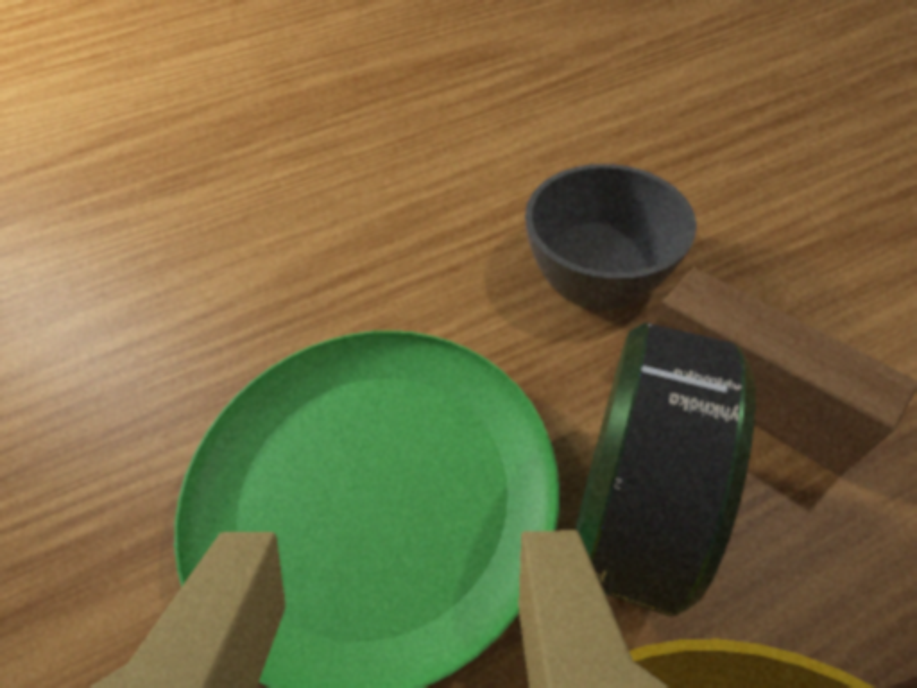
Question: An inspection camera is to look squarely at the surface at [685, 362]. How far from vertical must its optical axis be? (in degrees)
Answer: ~14 degrees

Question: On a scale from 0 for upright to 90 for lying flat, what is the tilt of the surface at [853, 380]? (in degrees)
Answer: ~90 degrees

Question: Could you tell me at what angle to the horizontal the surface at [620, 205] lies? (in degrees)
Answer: ~71 degrees

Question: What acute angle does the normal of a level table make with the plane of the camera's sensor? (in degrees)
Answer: ~54 degrees

